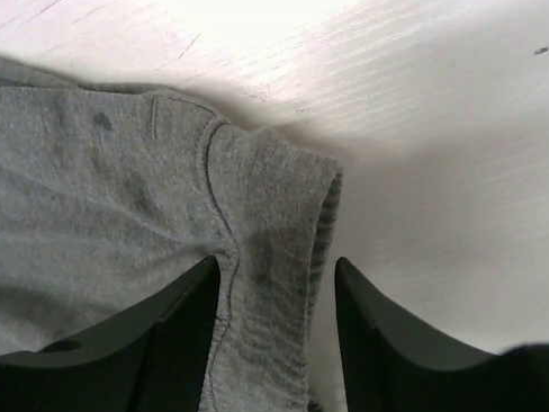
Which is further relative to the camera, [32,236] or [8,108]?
[32,236]

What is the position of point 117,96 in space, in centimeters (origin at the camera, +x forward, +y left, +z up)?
(17.6, 6.1, 4.3)

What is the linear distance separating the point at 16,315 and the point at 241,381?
0.130m

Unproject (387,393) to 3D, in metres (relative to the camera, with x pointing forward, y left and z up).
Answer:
(0.067, -0.018, -0.029)

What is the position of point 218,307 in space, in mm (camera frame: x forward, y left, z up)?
(183, 23, -42)

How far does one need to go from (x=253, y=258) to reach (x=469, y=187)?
0.089 meters

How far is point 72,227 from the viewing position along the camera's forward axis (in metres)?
0.202

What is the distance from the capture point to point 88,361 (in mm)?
64

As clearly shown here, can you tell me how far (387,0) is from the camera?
0.490ft

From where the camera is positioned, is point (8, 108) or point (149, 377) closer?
point (149, 377)

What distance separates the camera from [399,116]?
0.165 meters

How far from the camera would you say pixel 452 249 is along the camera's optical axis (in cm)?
18.3

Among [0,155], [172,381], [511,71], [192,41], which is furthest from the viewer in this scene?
[0,155]

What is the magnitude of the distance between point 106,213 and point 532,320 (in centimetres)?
19.4

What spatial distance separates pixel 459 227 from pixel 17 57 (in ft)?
0.664

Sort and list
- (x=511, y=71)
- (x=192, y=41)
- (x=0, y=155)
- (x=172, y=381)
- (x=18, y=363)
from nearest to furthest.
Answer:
(x=18, y=363)
(x=172, y=381)
(x=511, y=71)
(x=192, y=41)
(x=0, y=155)

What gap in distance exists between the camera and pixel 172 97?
0.177m

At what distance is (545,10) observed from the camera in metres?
0.139

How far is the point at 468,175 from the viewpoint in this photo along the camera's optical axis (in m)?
0.168

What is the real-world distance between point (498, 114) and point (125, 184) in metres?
0.147

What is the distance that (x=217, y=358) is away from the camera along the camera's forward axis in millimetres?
189

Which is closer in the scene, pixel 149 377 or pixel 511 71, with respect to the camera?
pixel 149 377
